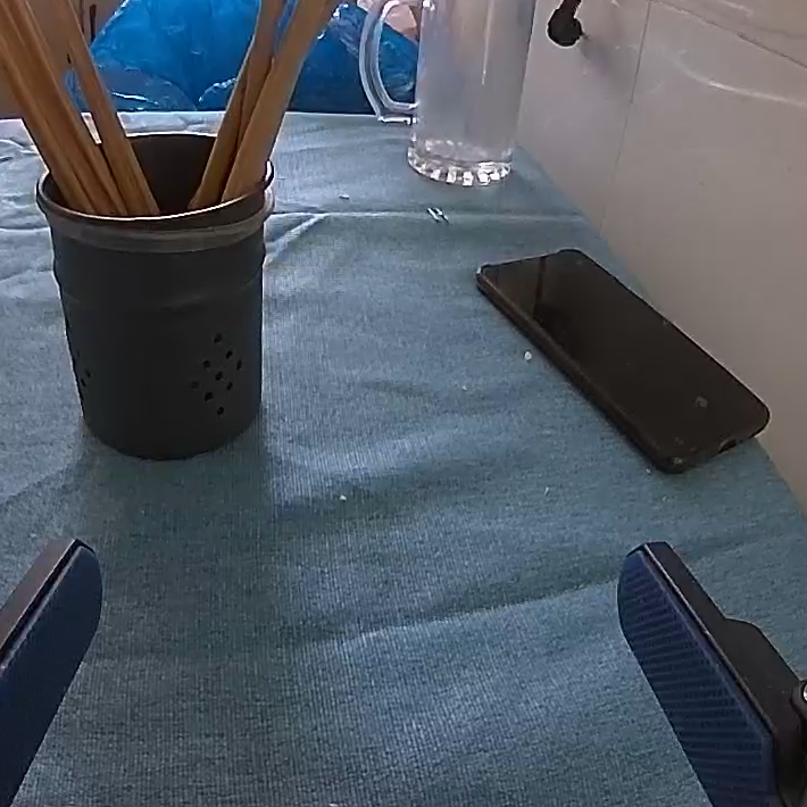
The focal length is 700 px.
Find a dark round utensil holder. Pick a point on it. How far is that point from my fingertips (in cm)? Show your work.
Where the fingertips would meet: pixel (364, 544), depth ≈ 12.9 cm
Dark round utensil holder: pixel (160, 317), depth ≈ 21.6 cm
Forward = object depth - fingertip depth = 21.6 - 12.9 = 8.7 cm
Right of the fingertips ≈ -6.4 cm
Down from the fingertips ≈ -4.8 cm
Total distance = √(forward² + right² + down²) = √(8.7² + (-6.4)² + (-4.8)²) = 11.8 cm
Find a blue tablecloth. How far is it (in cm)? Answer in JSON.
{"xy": [373, 702], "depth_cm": 18.2}
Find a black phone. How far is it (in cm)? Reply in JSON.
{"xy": [621, 356], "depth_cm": 32.0}
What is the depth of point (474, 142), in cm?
48.5
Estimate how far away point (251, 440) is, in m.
0.27
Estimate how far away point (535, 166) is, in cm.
53.9
